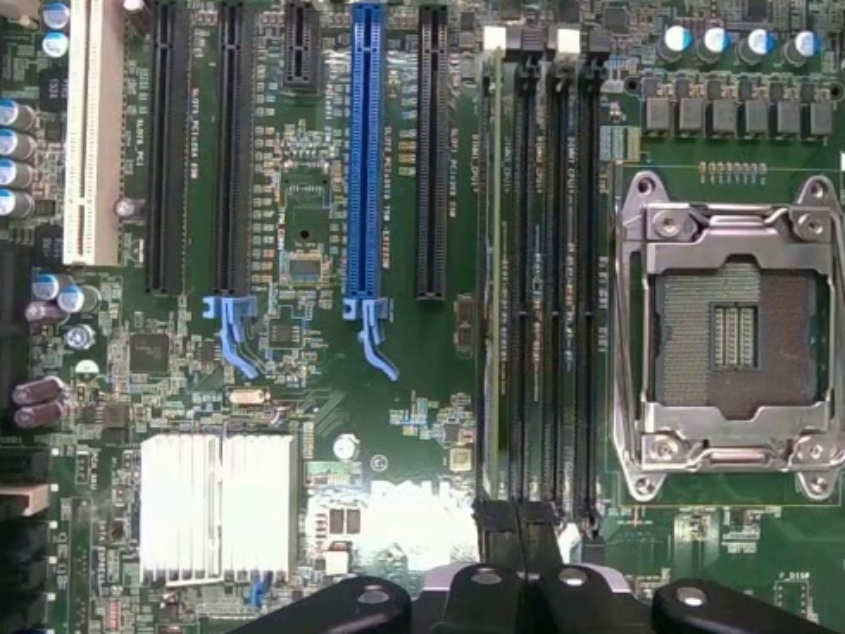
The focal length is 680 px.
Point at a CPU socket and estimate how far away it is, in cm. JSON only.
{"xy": [738, 371], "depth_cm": 21.4}
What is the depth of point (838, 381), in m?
0.21
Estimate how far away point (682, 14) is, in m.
0.22
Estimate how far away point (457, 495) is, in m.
0.21
